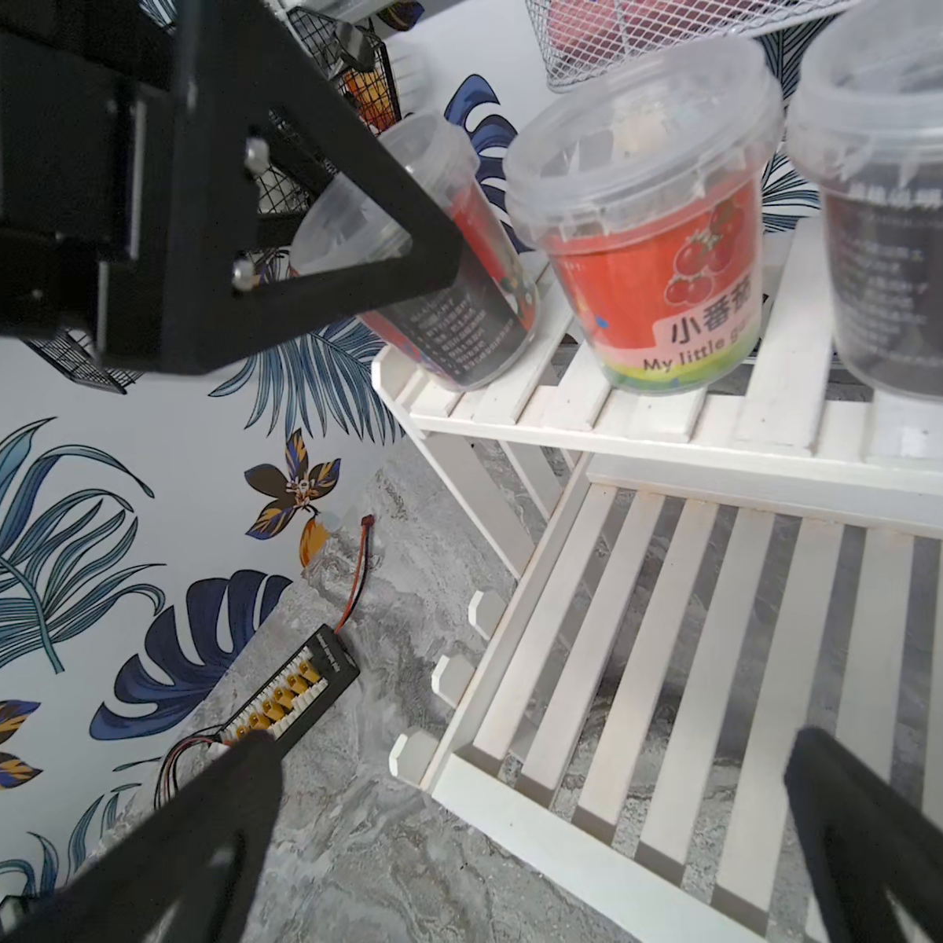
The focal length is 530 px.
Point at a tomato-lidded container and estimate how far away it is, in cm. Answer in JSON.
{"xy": [635, 168], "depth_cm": 11.7}
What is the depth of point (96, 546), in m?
0.50
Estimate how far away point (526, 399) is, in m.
0.19
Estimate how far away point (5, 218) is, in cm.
9.7
